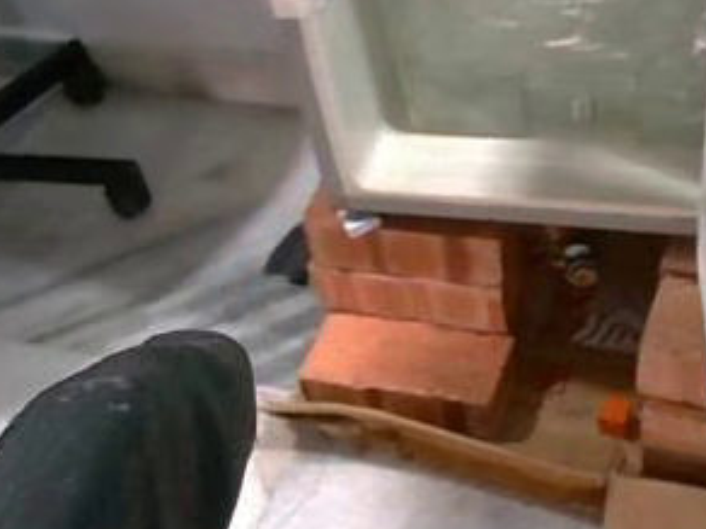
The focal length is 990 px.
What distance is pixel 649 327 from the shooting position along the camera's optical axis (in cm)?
77.8

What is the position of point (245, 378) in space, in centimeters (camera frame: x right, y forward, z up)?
(-1.1, 10.4, -1.2)

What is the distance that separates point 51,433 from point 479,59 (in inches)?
31.77

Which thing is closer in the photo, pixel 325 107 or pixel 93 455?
pixel 93 455

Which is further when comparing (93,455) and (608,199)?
(608,199)

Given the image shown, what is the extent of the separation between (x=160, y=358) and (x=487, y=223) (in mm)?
789

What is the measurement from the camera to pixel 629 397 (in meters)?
0.907

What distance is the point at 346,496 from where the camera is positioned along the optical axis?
0.915m

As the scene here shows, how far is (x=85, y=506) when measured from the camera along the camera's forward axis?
0.218ft

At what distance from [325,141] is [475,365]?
0.247m

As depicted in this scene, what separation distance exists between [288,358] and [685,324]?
43.6 cm

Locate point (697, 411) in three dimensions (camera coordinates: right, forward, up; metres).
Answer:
(0.277, 0.761, -0.119)

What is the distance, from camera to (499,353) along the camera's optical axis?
35.94 inches

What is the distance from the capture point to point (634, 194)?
797 mm

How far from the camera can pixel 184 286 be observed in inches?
45.67

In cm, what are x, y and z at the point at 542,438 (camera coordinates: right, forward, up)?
(17.9, 90.9, -16.5)

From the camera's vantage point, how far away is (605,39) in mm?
788

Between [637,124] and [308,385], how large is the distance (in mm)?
392

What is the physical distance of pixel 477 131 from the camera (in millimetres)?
892

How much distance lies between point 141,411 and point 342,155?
79.2 centimetres
